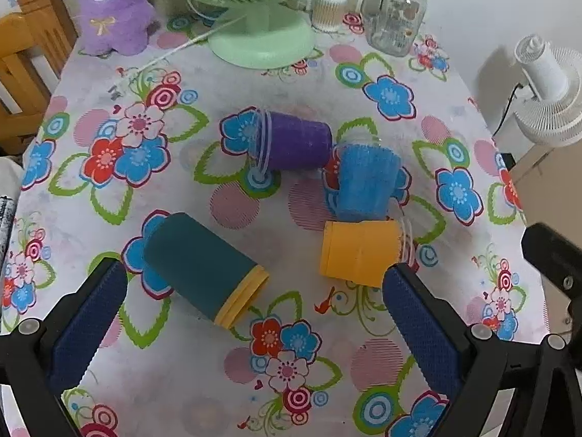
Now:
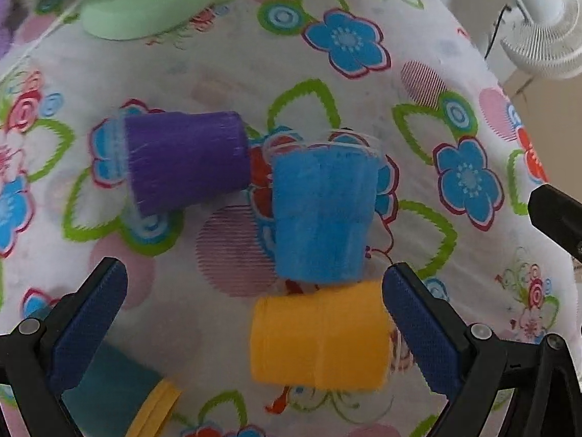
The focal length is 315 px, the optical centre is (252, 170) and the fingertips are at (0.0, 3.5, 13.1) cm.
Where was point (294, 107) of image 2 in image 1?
[353, 132]
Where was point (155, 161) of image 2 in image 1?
[282, 138]
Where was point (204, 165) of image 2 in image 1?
[308, 147]
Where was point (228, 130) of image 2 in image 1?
[322, 130]
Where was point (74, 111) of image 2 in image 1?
[208, 105]
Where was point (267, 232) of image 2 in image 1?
[331, 197]
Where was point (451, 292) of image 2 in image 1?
[439, 255]
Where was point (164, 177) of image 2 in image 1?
[287, 146]
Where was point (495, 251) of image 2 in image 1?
[473, 240]
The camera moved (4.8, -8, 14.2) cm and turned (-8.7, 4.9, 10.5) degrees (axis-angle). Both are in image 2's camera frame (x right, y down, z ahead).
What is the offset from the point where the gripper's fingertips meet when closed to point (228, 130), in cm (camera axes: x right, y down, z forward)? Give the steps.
Same point in image 1: (322, 130)
Lens distortion: small
With the camera's turn undone = (322, 130) rotated by (8.7, -4.9, -10.5) degrees = (283, 71)
Parallax in y = 71 - 130 = -59 px
Pixels from centre = 71 - 170 = -99 px
Depth = (focal length × move down - pixels from centre × move ahead) / parallax = (315 × (-8) - (-99) × 14.2) / (-59) = (-2520 - (-1405.8)) / (-59) = -1114.2 / (-59) = 18.9 cm
Right of the camera = (x - centre x) × depth / focal length = (228 - 252) × 18.9 / 315 = -1.4 cm
Down from the camera = (y - centre y) × depth / focal length = (130 - 170) × 18.9 / 315 = -2.4 cm
Offset = (right, down, depth) - fingertips = (-1.4, -2.4, 18.9) - (0.0, 3.5, 13.1) = (-1.4, -5.9, 5.8) cm
Between the fingers? no
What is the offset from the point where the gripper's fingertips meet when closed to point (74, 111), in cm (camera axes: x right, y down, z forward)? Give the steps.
Same point in image 1: (208, 105)
Lens distortion: too large to triangulate
Estimated depth ≈ 25.2 cm
Right of the camera ≈ -16.3 cm
Down from the camera ≈ -5.5 cm
Offset = (right, down, depth) - fingertips = (-16.3, -5.5, 25.2) - (0.0, 3.5, 13.1) = (-16.3, -9.0, 12.1) cm
Between the fingers? no
